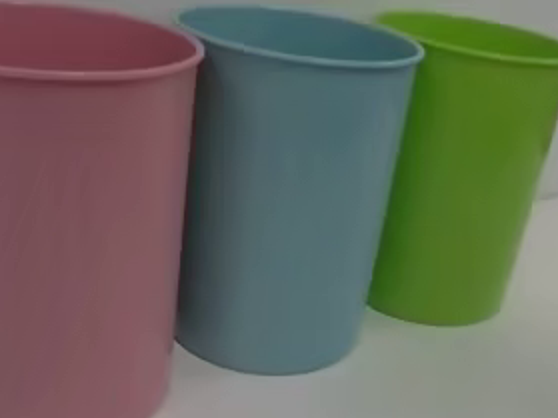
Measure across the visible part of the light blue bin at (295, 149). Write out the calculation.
Real span ≈ 26.5 cm
Opposite edges: (297, 371), (300, 13)
Span in pixels = √((300 − 297)² + (371 − 13)²) = 358 px
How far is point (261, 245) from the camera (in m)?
0.51
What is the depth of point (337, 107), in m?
0.47
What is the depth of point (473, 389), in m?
0.58
